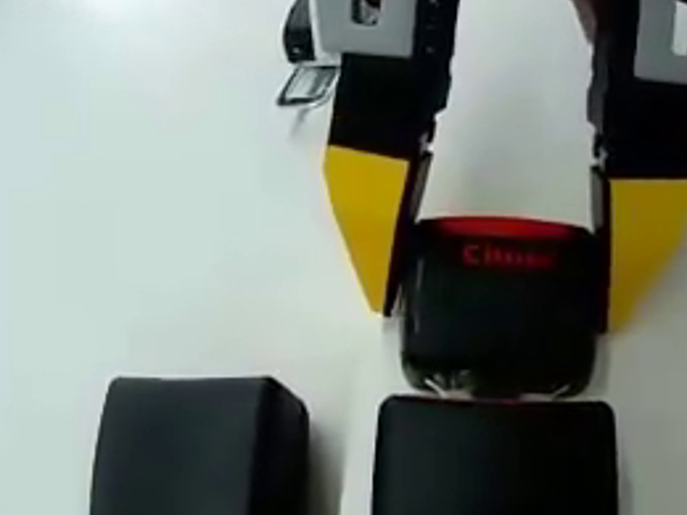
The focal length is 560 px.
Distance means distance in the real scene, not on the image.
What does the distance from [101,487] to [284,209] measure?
10.8 cm

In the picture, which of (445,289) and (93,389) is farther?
(93,389)

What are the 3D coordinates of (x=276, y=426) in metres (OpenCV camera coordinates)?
(-0.016, 0.037, 0.121)

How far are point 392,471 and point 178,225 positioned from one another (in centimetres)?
13.0

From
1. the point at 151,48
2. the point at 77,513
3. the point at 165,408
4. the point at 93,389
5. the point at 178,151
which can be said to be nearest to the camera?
the point at 165,408

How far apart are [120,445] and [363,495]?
6.1cm

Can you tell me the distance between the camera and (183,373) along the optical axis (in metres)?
0.16

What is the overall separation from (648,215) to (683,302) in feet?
0.14

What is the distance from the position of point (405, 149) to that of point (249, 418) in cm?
7.1

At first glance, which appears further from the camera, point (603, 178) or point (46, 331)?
point (46, 331)

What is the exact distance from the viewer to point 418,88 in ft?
0.42

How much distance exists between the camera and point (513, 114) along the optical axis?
0.20 metres

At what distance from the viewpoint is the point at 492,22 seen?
0.24m

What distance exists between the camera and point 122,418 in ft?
0.40

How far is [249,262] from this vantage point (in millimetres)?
181

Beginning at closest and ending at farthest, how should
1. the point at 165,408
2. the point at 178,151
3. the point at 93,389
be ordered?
the point at 165,408 < the point at 93,389 < the point at 178,151

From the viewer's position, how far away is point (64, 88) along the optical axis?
29.1 centimetres

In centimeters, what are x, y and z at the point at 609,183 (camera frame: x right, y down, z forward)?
(6.1, -1.9, 12.1)

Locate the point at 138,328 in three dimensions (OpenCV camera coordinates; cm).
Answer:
(-6.8, 2.0, 17.6)

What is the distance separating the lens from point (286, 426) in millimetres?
126

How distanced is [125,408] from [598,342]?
4.90 inches

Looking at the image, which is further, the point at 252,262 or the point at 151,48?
the point at 151,48

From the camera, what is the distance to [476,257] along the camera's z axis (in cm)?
13.7
